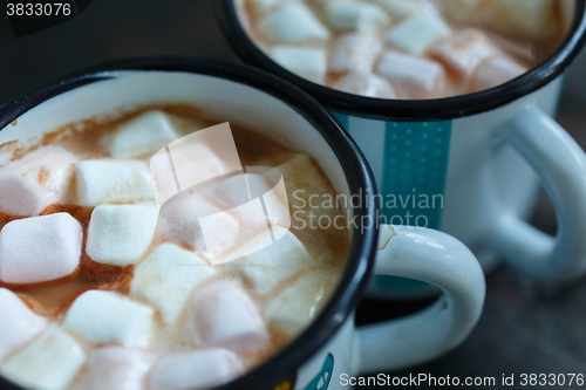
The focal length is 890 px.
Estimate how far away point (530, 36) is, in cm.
24.1
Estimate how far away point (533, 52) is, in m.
0.239
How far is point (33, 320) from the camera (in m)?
0.163
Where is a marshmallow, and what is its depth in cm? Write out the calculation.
Pixel: (145, 134)
Edge pixels: (102, 144), (202, 124)
Size in the image = √((202 - 102)² + (144 - 124)²) = 102 px
Physical size ≈ 2.2 cm
Depth = focal length × physical size / size in the image = 890 × 2.2 / 102 = 19.2 cm
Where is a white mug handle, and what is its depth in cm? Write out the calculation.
Pixel: (431, 320)
Edge pixels: (386, 370), (454, 238)
Size in the image = √((454 - 386)² + (370 - 238)²) = 148 px
Physical size ≈ 3.1 cm
Depth = focal length × physical size / size in the image = 890 × 3.1 / 148 = 18.6 cm
